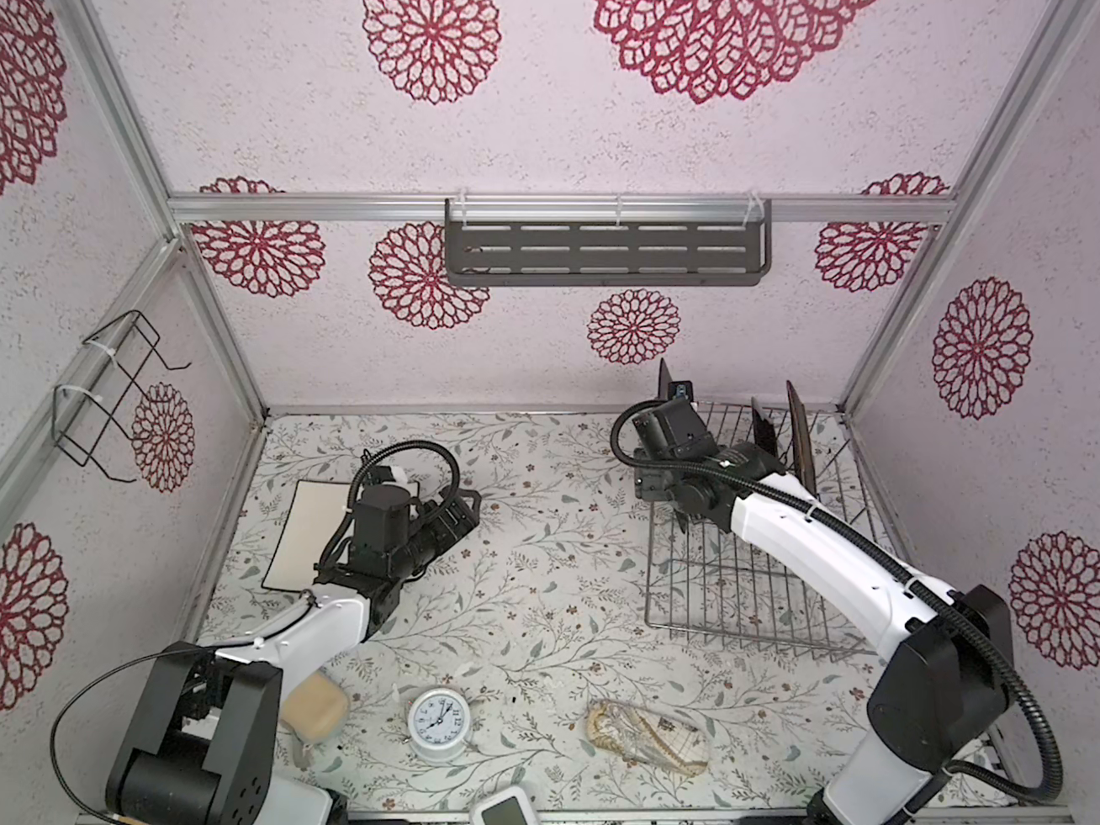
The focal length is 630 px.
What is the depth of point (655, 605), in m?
0.978
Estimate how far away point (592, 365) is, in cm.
121.5
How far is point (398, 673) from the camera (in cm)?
90.3
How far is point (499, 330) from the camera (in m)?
1.147
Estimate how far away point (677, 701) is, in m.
0.882
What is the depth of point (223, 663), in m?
0.483
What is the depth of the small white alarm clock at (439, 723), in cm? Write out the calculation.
Endpoints: (413, 697), (465, 749)
True size ≈ 9.6 cm
Size in pixels = √((465 − 413)² + (749 − 697)²) = 74 px
Depth = focal length × true size ÷ size in pixels = 630 × 9.6 ÷ 74 = 81.7 cm
